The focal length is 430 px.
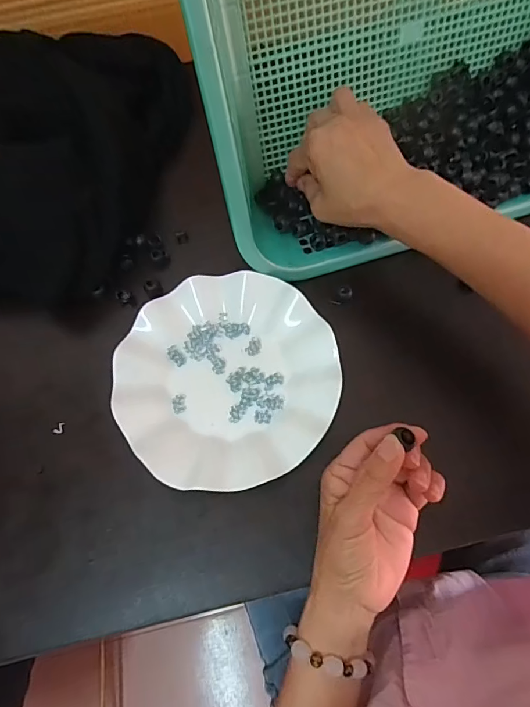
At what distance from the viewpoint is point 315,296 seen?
453mm

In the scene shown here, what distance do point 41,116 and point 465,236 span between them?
38.8 centimetres

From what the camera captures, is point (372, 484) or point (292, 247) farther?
point (292, 247)

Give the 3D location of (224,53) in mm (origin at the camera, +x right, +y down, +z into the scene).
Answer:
(-32, -238, 342)

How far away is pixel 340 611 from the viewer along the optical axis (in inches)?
10.94

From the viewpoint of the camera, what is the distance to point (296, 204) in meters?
0.420

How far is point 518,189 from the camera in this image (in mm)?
409

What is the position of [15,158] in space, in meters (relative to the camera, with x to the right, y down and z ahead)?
(-0.230, -0.179, 0.396)

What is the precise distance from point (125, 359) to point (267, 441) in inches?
5.48

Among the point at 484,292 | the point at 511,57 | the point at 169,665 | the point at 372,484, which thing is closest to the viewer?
the point at 372,484

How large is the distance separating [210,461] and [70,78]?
375 mm

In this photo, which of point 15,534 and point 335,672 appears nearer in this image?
point 335,672

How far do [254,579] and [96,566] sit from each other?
120 millimetres

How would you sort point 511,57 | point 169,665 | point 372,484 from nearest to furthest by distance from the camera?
point 372,484 → point 511,57 → point 169,665

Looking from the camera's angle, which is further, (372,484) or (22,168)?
(22,168)

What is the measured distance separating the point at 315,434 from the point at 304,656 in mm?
146

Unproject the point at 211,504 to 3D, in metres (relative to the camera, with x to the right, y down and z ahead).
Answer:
(-0.041, 0.118, 0.336)

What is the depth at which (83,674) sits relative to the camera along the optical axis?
32.15 inches

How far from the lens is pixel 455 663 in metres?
0.294

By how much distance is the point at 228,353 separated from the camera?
1.252 ft

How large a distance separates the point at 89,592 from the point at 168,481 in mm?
97

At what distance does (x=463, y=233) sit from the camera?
296 mm

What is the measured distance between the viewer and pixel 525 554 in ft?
1.628
